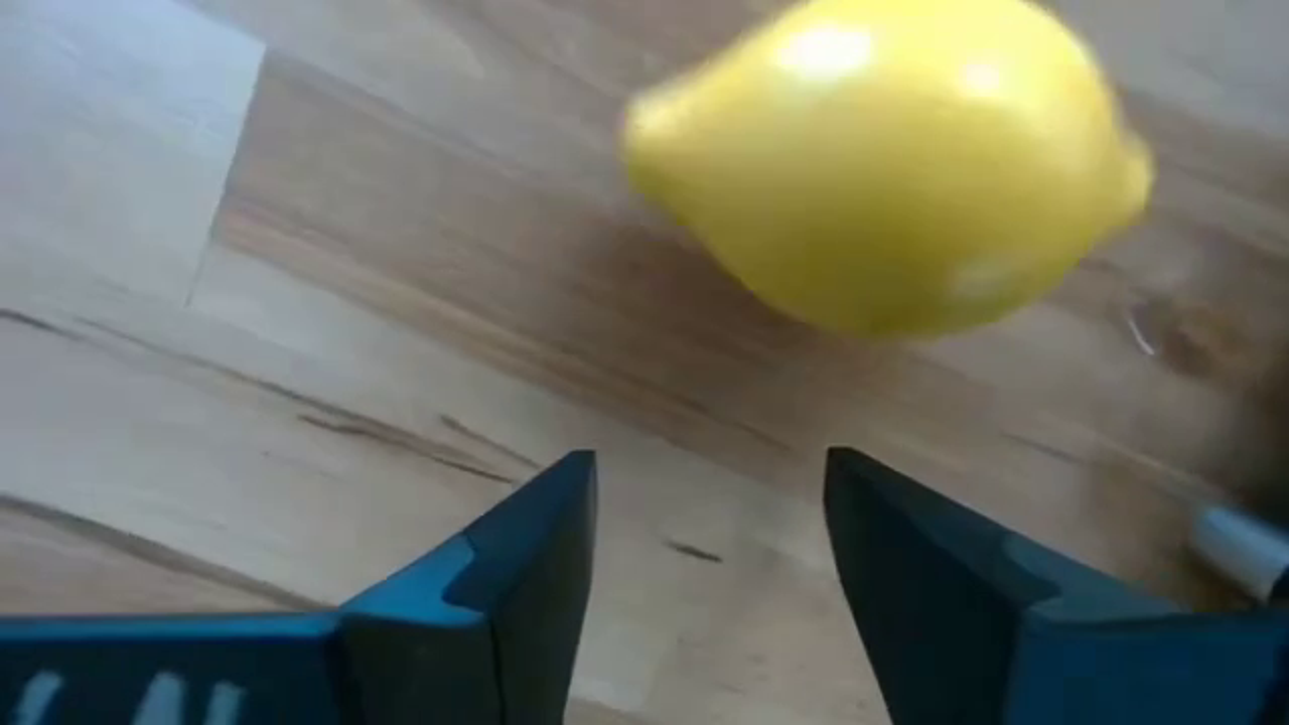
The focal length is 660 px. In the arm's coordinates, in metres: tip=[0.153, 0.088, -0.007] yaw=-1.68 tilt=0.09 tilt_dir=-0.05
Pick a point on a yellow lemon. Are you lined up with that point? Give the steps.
Yellow lemon: at (887, 162)
Spot straight below the gripper: (712, 446)
Gap right in the picture ≈ 0.016 m
Gap up in the picture ≈ 0.049 m
Picture right, in the arm's axes = (cos(yaw), sin(yaw)) = (cos(-1.68), sin(-1.68)) = (-0.109, -0.994)
Picture up, in the arm's axes = (-sin(yaw), cos(yaw)) = (0.994, -0.109)
Move = gap right × picture right + gap up × picture up = 0.016 × (-0.109, -0.994) + 0.049 × (0.994, -0.109) = (0.047, -0.021) m
Target = tip + move = (0.153, 0.088) + (0.047, -0.021) = (0.200, 0.067) m
Length of the move = √(0.047² + (-0.021)²) = 0.051 m
Lined up (within 0.02 m)? 0.051 ≥ 0.02, so no
